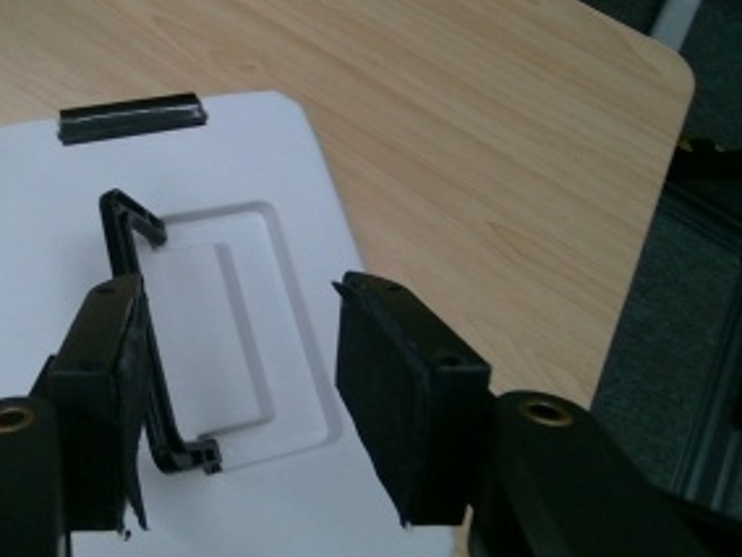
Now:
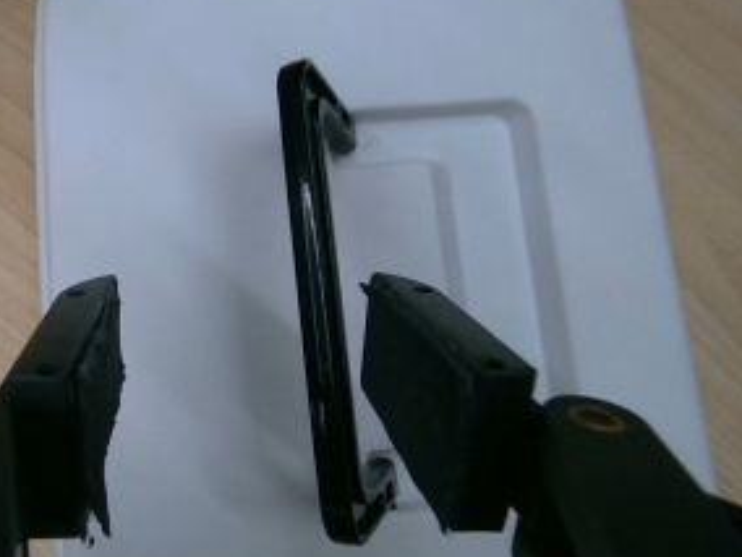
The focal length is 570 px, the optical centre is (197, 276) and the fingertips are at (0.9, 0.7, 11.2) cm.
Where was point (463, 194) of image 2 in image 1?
[247, 262]
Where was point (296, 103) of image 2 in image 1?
[114, 214]
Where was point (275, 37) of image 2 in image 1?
[104, 177]
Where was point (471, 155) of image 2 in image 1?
[242, 237]
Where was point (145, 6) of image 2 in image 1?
[20, 164]
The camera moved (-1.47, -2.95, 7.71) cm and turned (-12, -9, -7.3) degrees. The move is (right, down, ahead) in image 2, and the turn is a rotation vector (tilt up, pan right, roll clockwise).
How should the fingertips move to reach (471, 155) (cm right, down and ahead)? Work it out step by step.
In image 1: (242, 237)
Lens distortion: small
Corrected for the turn = (242, 237) rotated by (12, 9, 7.3) degrees = (350, 123)
Shift in x = 350 - 471 = -121 px
Pixels from centre = 350 - 197 = 153 px
Depth = (focal length · move right - pixels from centre · move ahead) / shift = (570 · (-1.47) - 153 · 7.71) / (-121) = (-837.9 - 1179.63) / (-121) = -2017.53 / (-121) = 16.7 cm
Right of the camera = (x - centre x) · depth / focal length = (471 - 197) · 16.7 / 570 = 8.0 cm
Down from the camera = (y - centre y) · depth / focal length = (155 - 276) · 16.7 / 570 = -3.5 cm
From the fingertips = (right, down, depth) - fingertips = (8.0, -3.5, 16.7) - (0.9, 0.7, 11.2) = (7.1, -4.2, 5.5) cm
Between the fingers? no
